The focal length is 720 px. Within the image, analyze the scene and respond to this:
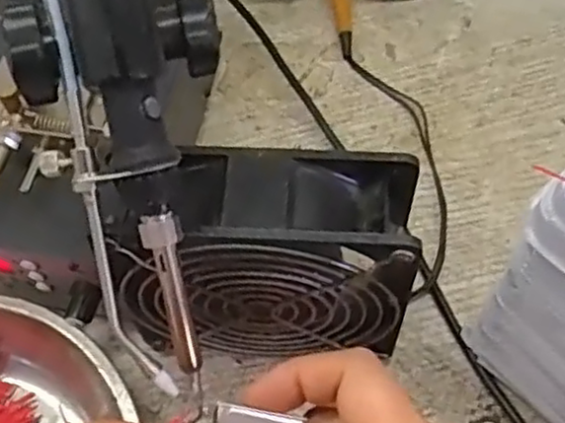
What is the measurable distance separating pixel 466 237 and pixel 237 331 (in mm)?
139

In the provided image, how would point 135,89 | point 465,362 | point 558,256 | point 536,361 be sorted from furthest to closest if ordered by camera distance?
point 465,362
point 536,361
point 558,256
point 135,89

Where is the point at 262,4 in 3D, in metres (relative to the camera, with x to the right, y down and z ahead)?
(-0.013, -0.136, 0.471)

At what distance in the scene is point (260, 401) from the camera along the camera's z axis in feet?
0.775

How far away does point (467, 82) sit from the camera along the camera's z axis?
0.436 metres

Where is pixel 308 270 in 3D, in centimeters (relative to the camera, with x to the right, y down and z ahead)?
(1.0, 2.2, 27.0)

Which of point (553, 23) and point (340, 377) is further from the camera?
point (553, 23)

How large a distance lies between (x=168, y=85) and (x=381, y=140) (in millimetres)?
128

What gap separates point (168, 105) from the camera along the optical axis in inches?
16.41

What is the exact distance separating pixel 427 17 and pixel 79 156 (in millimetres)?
304

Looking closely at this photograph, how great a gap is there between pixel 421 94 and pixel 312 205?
0.646 ft

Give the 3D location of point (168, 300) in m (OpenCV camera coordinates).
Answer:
(-0.037, 0.029, 0.233)

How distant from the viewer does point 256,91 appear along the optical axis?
0.439m

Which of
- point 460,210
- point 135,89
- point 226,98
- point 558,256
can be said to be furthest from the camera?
point 226,98

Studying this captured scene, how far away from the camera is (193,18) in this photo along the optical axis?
245 mm

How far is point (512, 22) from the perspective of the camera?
1.503 ft

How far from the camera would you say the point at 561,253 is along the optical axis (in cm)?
25.3

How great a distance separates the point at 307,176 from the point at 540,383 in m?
0.144

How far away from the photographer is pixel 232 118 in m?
0.431

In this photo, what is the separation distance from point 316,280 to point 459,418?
0.387ft

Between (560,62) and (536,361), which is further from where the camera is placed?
(560,62)

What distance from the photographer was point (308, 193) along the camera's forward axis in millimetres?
266
